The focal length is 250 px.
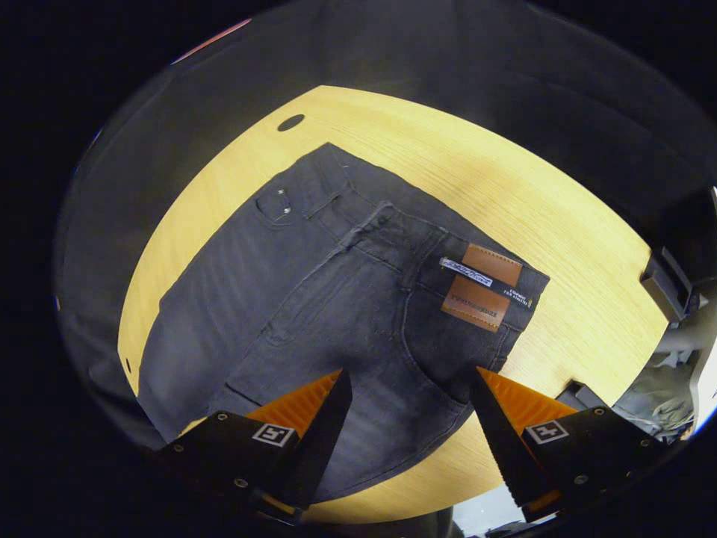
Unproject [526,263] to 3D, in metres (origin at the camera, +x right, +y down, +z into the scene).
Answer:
(0.120, -0.005, 0.142)

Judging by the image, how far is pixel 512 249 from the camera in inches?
6.27

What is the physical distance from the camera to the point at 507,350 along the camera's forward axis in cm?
13.0

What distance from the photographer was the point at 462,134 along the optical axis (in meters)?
0.216

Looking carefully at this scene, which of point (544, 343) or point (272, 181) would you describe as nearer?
point (544, 343)

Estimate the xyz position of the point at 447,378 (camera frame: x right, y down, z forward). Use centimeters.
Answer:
(5.6, 8.2, 13.5)

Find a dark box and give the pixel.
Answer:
[661,276]

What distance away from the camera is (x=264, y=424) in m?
0.073

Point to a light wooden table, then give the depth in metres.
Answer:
[523,202], 0.168 metres

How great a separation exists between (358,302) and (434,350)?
6.5cm

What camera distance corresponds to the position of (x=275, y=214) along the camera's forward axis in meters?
0.244

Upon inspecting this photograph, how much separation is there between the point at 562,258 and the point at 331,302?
0.190 meters

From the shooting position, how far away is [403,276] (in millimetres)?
164

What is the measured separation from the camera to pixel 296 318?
184mm

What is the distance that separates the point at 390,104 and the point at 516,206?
26.3cm

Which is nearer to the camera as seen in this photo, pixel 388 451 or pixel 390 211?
pixel 388 451

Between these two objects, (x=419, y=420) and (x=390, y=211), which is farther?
(x=390, y=211)

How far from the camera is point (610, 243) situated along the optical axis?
12.5 centimetres

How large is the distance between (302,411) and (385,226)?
6.12 inches
